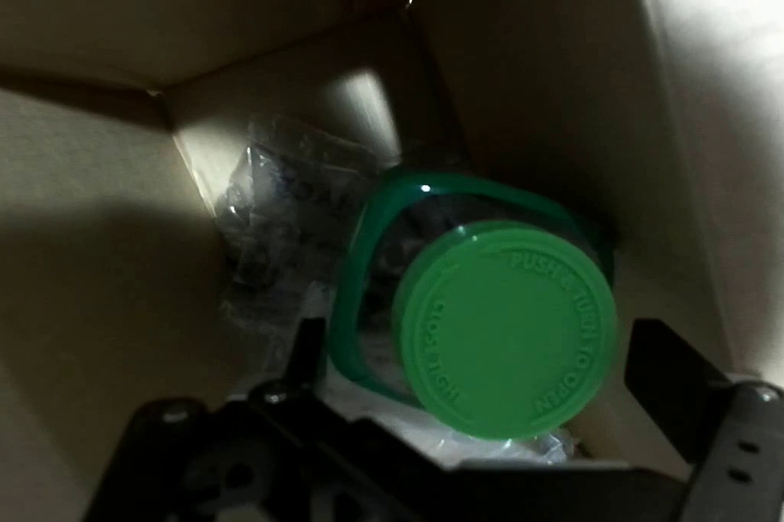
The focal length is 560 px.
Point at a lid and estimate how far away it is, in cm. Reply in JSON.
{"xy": [504, 301], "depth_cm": 13.9}
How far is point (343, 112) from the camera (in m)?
0.337
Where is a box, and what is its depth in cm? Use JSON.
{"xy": [656, 109], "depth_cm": 13.3}
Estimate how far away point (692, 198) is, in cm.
13.6
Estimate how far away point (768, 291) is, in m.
0.139
